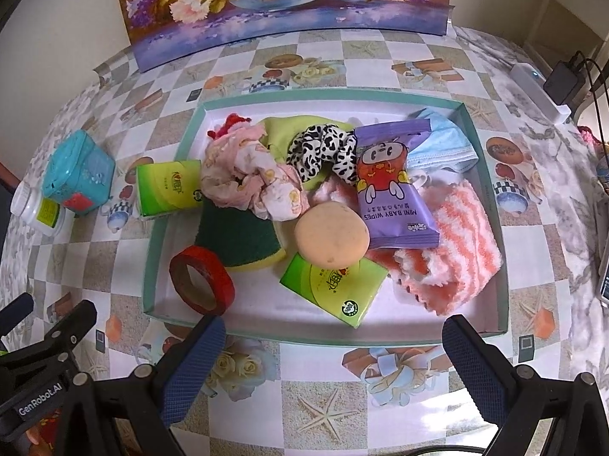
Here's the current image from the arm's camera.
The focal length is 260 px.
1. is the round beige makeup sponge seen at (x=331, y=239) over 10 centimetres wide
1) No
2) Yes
1) No
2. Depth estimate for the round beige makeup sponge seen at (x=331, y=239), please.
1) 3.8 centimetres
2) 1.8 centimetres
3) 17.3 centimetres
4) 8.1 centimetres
3) 17.3 centimetres
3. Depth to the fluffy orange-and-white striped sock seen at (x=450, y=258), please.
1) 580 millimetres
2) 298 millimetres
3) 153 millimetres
3) 153 millimetres
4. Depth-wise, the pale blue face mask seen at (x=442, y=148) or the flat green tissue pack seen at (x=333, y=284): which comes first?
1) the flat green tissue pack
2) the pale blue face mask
1) the flat green tissue pack
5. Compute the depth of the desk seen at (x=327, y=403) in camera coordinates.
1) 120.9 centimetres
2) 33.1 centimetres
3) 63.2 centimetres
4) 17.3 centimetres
4) 17.3 centimetres
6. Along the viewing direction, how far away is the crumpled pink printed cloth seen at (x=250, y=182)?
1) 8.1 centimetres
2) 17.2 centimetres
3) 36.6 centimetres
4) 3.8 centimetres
2) 17.2 centimetres
